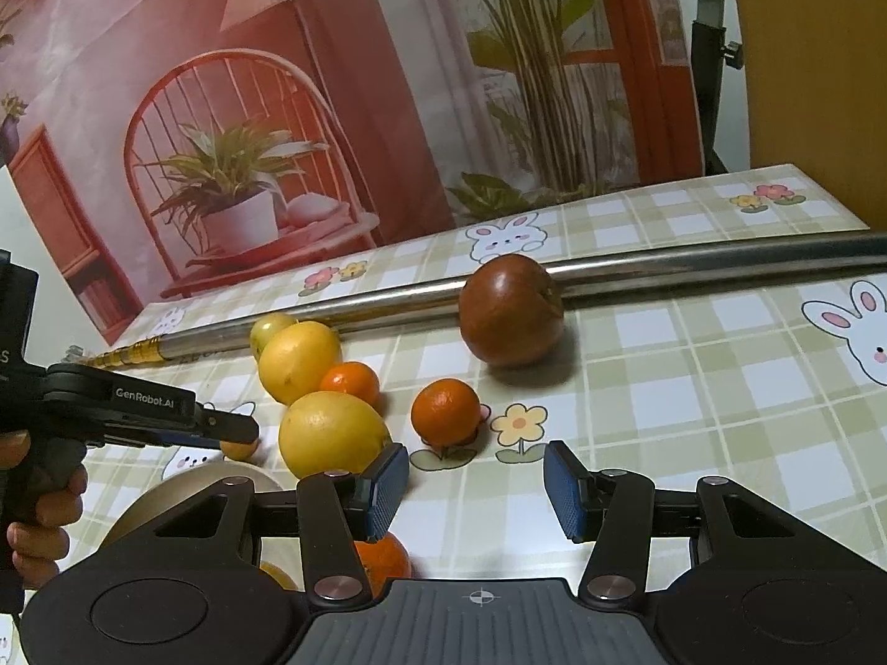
**Question:** Which object, the small orange @ (353, 378) or the orange fruit @ (447, 406), has more distance to the camera?
**Answer:** the small orange

**Question:** 0.65 inches of clearance, enough for the orange fruit @ (447, 406)? True or false?
**Answer:** false

